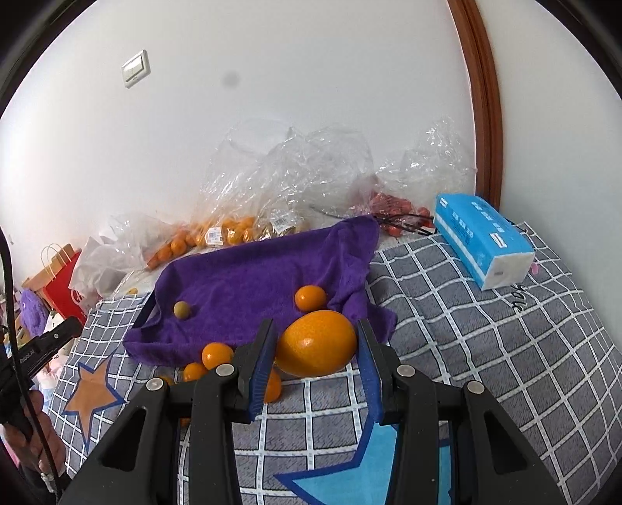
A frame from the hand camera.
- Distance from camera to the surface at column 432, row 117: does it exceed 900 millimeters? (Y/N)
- N.
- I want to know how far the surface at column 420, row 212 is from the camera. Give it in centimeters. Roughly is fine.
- Approximately 39 centimeters.
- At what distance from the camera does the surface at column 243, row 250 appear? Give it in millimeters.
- Approximately 395 millimeters.
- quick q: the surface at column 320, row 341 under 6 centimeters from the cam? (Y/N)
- N.
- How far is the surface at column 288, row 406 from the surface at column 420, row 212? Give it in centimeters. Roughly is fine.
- Approximately 37 centimeters.
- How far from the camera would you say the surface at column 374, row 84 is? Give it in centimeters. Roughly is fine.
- Approximately 38 centimeters.
